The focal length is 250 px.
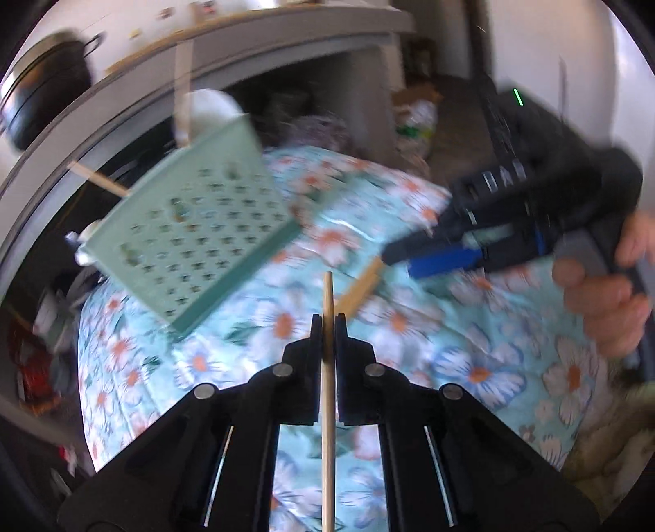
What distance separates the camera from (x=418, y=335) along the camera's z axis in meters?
0.164

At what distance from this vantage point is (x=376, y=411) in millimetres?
64

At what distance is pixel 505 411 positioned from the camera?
0.365ft

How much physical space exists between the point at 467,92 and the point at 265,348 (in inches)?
139.71

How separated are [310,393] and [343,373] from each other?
0.043ft

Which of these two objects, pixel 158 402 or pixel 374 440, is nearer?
pixel 374 440

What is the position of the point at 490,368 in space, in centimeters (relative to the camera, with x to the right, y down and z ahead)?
(11.3, 7.5, 13.7)

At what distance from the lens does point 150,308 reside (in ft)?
0.621

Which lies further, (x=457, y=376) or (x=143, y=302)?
(x=143, y=302)

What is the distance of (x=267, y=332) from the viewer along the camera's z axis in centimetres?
19.2

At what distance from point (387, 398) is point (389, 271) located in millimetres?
159

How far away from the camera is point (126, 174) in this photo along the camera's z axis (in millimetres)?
512

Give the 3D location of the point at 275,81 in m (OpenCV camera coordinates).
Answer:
(-0.164, -0.546, 0.612)

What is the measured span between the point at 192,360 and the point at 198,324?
37mm

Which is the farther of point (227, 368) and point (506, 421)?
point (227, 368)

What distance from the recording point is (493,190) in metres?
0.090

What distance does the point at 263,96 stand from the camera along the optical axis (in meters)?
0.613

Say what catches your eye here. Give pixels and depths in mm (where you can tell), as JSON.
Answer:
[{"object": "black pot", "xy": [44, 94]}, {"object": "floral tablecloth", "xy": [470, 368], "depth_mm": 140}, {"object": "mint-green utensil holder", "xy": [196, 228], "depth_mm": 195}, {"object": "single wooden chopstick", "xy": [327, 409]}]
